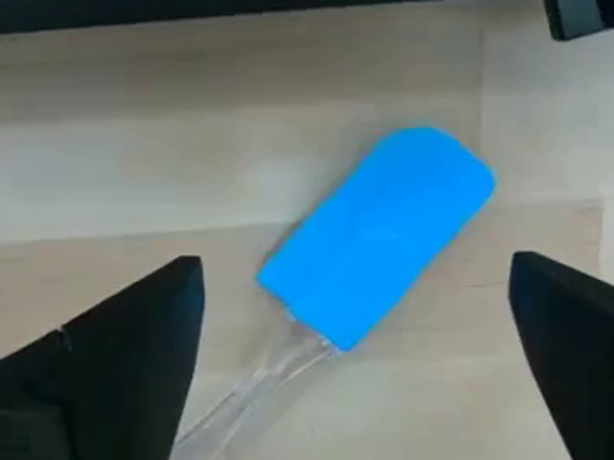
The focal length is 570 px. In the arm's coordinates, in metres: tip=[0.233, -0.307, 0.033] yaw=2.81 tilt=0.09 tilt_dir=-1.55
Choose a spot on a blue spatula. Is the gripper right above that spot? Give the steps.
Blue spatula: pixel (375, 240)
Spot straight below the gripper: (362, 218)
Gap right in the image ≈ 0.004 m
Gap up in the image ≈ -0.006 m
Image right, in the arm's axes = (cos(yaw), sin(yaw)) = (cos(2.81), sin(2.81)) = (-0.946, 0.326)
Image up, in the arm's axes = (-sin(yaw), cos(yaw)) = (-0.326, -0.946)
Move = gap right × image right + gap up × image up = 0.004 × (-0.946, 0.326) + (-0.006) × (-0.326, -0.946) = (-0.002, 0.007) m
New position = tip + move = (0.233, -0.307) + (-0.002, 0.007) = (0.231, -0.300) m
Length of the move = √((-0.002)² + 0.007²) = 0.007 m
Lined up (within 0.02 m)? 0.007 < 0.02, so yes
